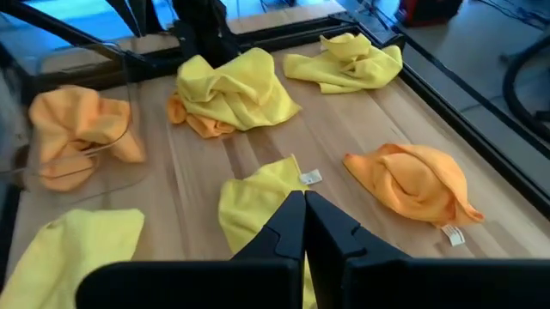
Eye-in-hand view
| how much farther the point at (x=506, y=50) is than the point at (x=317, y=141) | 167 centimeters |
| how much farther the point at (x=318, y=106) is than the point at (x=376, y=205) | 13 centimeters |
| measured depth of the point at (x=13, y=86) | 50 centimeters |
| measured depth of the point at (x=15, y=176) | 45 centimeters |
| the point at (x=294, y=90) depth value | 58 centimeters |
